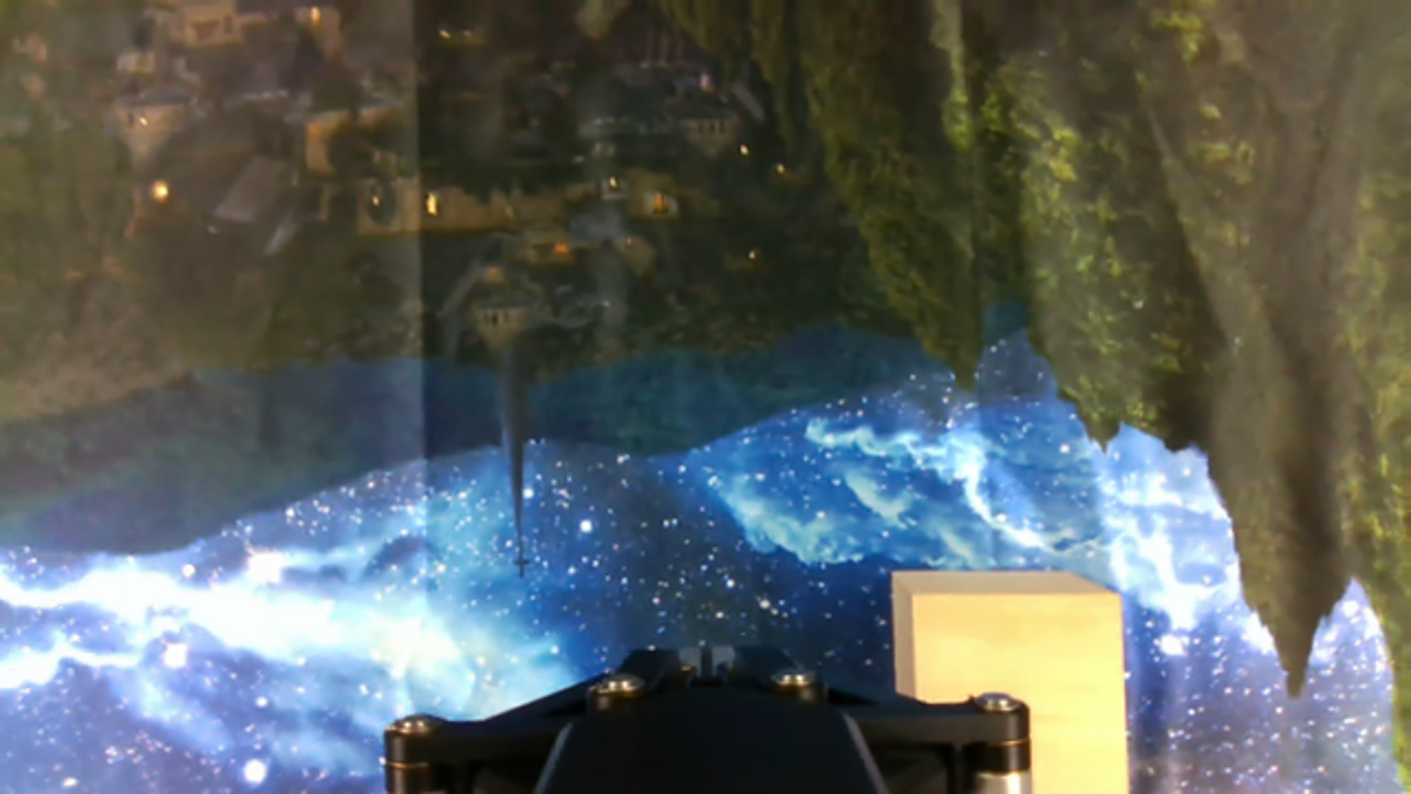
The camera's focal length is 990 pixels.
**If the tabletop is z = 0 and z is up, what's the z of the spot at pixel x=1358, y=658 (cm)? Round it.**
0 cm.

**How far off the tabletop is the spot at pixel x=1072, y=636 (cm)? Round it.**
5 cm.

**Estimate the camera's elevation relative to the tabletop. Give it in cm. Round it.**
34 cm.

